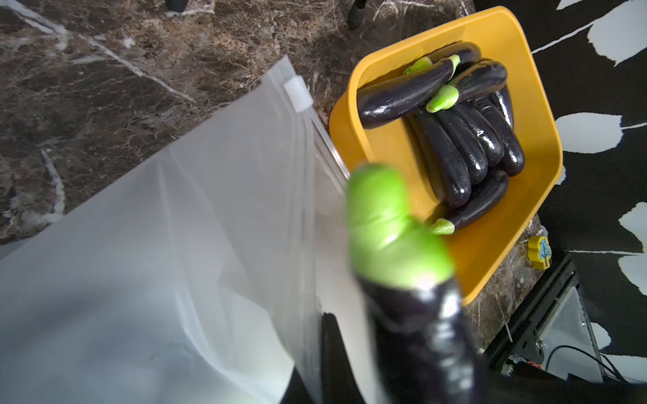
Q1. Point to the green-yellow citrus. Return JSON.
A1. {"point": null}

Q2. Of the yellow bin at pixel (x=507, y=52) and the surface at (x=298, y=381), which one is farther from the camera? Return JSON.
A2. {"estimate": "yellow bin at pixel (x=507, y=52)"}

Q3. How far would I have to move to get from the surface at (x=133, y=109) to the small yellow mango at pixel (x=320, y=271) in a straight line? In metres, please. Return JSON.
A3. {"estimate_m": null}

